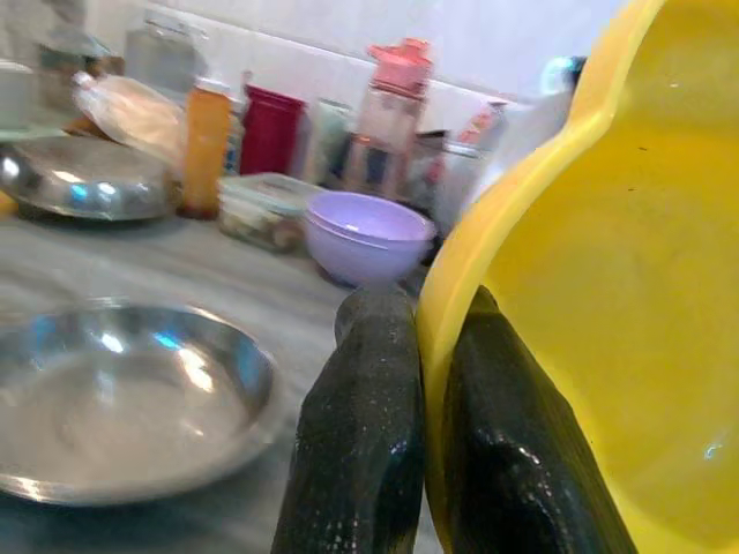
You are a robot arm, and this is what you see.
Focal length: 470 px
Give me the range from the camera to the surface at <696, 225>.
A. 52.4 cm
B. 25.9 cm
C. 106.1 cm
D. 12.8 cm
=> D
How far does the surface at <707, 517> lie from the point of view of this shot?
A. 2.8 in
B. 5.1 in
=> B
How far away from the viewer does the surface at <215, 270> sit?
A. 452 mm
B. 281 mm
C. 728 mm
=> A
